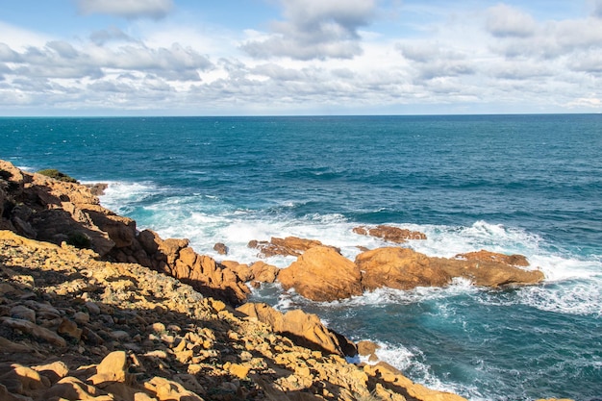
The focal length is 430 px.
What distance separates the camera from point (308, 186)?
240 feet

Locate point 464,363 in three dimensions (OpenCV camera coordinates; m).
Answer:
(9.49, 9.52, 25.25)

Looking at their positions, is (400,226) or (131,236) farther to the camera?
(400,226)

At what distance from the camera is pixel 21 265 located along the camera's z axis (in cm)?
1631

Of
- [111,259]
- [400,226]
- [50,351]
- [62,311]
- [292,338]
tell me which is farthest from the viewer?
[400,226]

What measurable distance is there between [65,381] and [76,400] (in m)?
0.58

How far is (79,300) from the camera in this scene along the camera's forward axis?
13.8 meters

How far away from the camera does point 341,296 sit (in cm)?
3322

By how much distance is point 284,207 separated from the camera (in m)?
58.3

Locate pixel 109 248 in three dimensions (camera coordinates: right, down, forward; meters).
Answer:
(-12.07, 3.02, 27.28)

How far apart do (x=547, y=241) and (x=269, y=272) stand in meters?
29.1

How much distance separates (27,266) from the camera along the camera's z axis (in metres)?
16.4

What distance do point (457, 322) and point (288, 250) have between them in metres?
16.9

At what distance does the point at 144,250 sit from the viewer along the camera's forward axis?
32625 mm

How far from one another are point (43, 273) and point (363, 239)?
109ft

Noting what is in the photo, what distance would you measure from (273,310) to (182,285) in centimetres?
565

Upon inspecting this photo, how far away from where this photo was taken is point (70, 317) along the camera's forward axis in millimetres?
12062

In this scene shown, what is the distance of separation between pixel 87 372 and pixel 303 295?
25.5 metres

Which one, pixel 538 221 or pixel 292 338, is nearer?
pixel 292 338

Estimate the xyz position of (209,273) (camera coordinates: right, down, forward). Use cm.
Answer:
(-704, 560, 3325)

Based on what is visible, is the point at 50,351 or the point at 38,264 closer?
the point at 50,351

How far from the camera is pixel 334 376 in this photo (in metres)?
14.3

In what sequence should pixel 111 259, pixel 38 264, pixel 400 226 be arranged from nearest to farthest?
pixel 38 264 < pixel 111 259 < pixel 400 226
